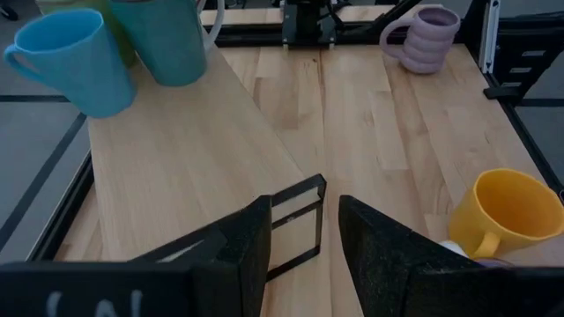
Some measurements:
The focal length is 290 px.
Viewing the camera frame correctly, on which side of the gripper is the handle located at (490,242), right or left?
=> Right
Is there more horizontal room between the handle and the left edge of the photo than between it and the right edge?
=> Yes
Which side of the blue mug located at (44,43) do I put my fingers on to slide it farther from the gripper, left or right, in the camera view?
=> Right
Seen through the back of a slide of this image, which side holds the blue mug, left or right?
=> Right
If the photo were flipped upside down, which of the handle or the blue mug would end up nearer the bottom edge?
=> The blue mug
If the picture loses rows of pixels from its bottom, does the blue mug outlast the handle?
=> Yes
